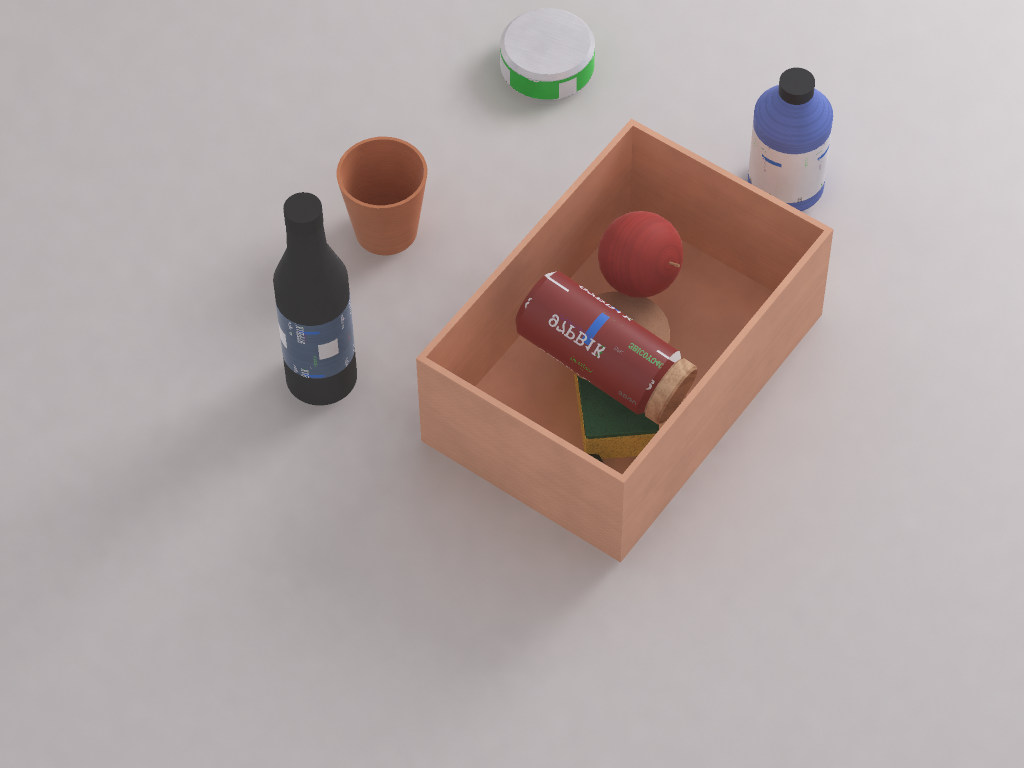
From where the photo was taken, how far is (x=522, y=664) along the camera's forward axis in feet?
7.52

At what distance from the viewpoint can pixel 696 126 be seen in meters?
2.59

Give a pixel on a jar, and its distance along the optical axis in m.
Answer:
(605,347), 2.323 m

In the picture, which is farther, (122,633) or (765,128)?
(765,128)

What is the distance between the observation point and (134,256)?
2.52 metres

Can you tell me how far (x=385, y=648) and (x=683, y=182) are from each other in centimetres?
47.5

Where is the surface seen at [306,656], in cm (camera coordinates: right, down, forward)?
(-16.2, 21.4, 229.6)

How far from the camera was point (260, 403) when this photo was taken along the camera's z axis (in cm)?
243.1

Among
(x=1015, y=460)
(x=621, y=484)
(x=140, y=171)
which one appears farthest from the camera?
(x=140, y=171)

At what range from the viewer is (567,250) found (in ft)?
8.06

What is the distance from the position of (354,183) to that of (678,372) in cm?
36.3

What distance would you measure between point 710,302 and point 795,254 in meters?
0.09

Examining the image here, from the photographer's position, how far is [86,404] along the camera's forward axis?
2432 millimetres

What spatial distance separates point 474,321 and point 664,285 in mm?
164

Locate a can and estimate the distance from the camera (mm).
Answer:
(547,54), 2596 mm

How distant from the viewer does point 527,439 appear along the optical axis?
229.0 centimetres

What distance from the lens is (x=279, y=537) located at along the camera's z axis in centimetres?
235.8

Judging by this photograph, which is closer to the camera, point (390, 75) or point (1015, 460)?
point (1015, 460)

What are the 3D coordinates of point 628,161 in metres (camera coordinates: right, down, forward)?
(0.099, -0.189, 2.474)
